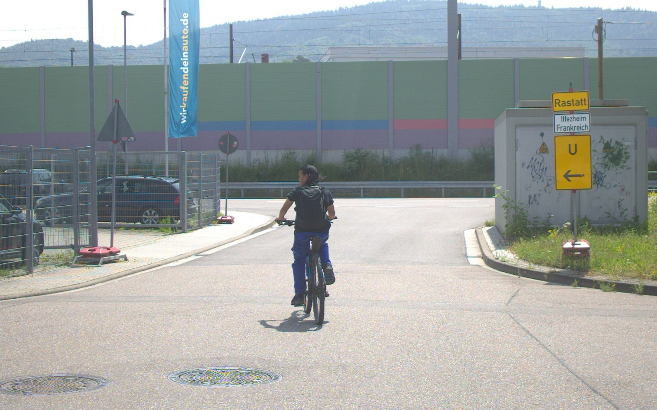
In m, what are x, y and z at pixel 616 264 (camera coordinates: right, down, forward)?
(4.41, 0.97, 17.83)

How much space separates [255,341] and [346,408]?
3025mm

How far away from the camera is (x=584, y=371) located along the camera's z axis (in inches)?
371

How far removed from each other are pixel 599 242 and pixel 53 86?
47.5 metres

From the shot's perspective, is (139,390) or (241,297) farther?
(241,297)

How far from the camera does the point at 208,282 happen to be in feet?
56.7

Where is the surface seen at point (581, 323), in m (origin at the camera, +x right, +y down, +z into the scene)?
(2.74, 1.31, 12.58)

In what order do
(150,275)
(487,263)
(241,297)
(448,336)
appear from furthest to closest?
1. (487,263)
2. (150,275)
3. (241,297)
4. (448,336)

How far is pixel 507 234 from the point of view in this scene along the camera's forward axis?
28.1 meters

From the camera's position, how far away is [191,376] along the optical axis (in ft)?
28.9

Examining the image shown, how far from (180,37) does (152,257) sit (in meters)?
21.5

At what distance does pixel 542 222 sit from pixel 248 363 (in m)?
16.9

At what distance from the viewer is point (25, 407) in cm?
765

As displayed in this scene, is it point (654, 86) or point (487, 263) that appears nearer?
point (487, 263)

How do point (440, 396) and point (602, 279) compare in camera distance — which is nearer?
point (440, 396)

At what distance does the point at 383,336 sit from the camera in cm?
1111

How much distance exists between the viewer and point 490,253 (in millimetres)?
24259

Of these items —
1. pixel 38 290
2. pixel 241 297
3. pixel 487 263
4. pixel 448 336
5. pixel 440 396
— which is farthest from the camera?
pixel 487 263

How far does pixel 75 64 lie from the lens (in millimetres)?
63085

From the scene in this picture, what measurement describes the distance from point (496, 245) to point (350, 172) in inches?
1391

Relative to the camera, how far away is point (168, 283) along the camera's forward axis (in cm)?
1741

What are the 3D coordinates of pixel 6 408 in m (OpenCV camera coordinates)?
(-2.05, 1.33, 7.53)

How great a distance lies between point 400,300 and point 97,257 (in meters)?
8.35
